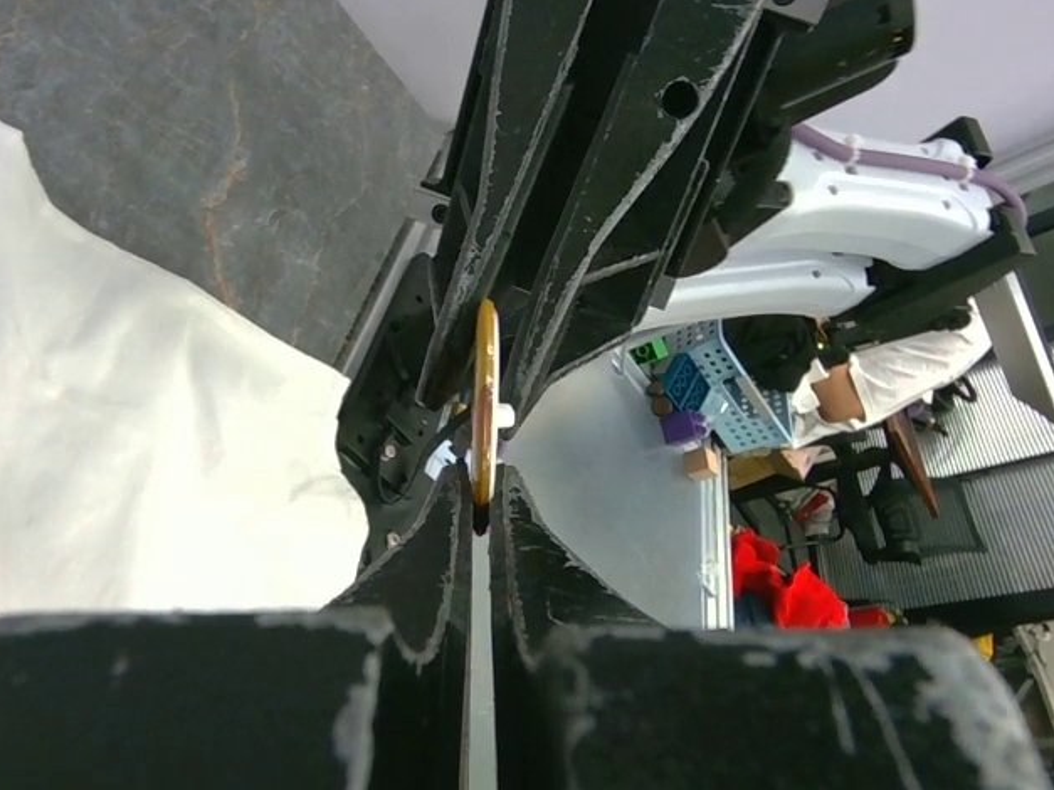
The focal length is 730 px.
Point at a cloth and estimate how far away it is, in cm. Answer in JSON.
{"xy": [900, 368], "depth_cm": 137.2}
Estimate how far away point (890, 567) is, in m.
3.728
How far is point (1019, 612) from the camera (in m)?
3.506
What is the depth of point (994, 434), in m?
3.746
